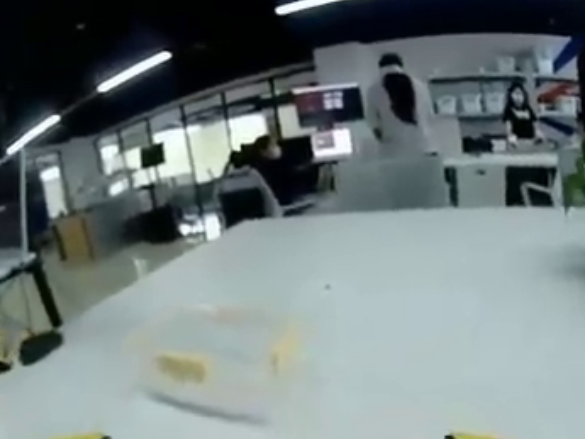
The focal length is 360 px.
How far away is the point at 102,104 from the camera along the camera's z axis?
5.281 meters

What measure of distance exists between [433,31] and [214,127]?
373.0 centimetres

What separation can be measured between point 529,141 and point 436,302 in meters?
4.008

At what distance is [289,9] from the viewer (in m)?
3.561

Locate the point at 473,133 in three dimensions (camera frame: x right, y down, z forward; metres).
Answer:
(2.605, -1.318, 4.640)

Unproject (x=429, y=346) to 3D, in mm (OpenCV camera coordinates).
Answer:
(169, 149, 393)

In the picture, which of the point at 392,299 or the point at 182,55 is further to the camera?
the point at 182,55

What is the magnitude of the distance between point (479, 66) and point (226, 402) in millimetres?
5649

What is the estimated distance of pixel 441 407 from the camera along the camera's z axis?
0.288m

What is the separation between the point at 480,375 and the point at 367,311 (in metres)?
0.216

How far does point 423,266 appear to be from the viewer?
0.649 metres

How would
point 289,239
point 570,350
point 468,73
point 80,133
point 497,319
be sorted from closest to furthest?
point 570,350
point 497,319
point 289,239
point 468,73
point 80,133

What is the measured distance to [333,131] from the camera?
336.5cm

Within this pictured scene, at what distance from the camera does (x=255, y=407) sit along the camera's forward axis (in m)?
0.336

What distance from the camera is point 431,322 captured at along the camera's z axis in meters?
0.446

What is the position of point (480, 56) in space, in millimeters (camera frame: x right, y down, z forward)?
(2804, -2527, 4480)

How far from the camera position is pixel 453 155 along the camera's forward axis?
2.920 metres

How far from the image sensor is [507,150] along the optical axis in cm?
341.2

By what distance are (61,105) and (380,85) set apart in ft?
15.812

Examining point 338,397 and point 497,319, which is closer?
point 338,397

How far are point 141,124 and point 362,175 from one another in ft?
16.513

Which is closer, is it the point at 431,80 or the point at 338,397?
the point at 338,397

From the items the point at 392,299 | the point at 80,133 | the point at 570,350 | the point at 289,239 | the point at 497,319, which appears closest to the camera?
the point at 570,350
